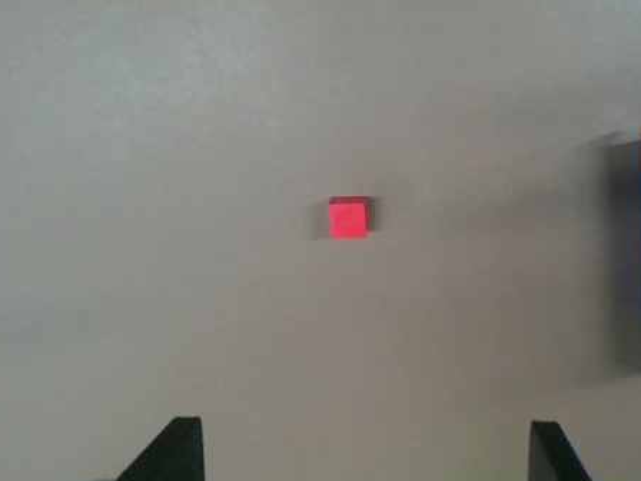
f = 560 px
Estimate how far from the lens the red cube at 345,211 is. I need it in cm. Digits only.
52.8
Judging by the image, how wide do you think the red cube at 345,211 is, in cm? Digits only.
3.4
